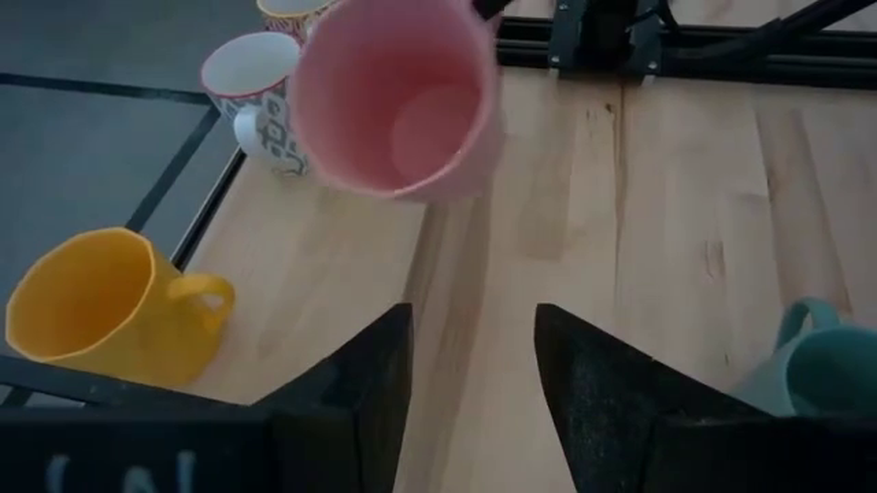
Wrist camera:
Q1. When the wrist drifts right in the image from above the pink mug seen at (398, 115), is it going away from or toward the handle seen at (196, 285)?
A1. away from

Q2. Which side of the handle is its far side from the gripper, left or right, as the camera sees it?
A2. left

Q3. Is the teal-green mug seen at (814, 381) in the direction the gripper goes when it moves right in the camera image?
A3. yes

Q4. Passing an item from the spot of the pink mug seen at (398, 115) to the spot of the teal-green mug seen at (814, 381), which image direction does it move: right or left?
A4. right

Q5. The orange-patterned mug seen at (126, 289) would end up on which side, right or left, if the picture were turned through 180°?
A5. right

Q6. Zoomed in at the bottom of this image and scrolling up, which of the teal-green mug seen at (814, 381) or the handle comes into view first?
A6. the teal-green mug

